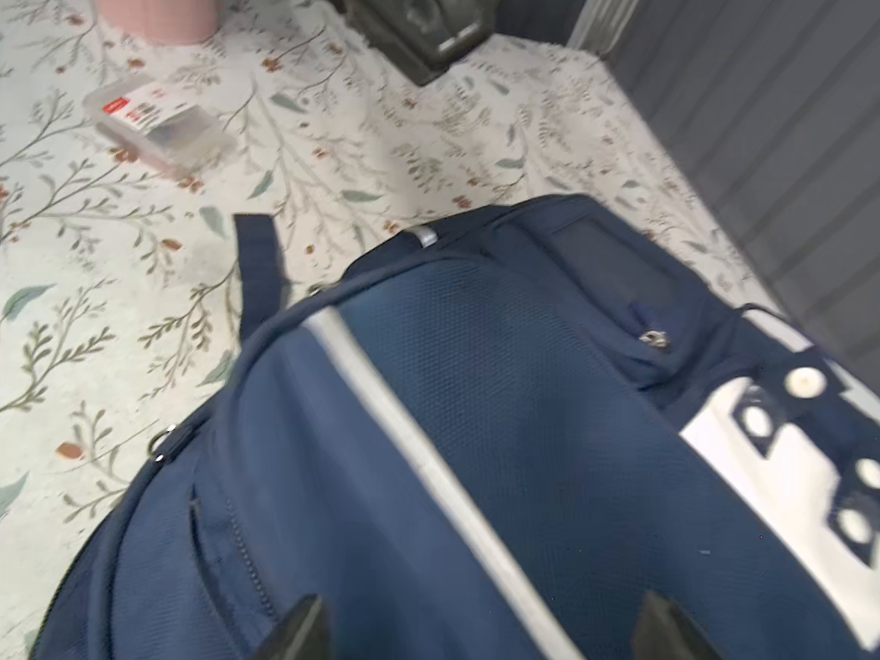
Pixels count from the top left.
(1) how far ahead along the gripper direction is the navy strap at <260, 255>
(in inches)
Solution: 10.4 in
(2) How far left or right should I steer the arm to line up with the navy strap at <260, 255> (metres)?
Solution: left 0.148 m
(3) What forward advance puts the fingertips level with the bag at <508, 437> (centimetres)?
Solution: 8.7 cm
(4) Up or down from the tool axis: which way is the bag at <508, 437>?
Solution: down
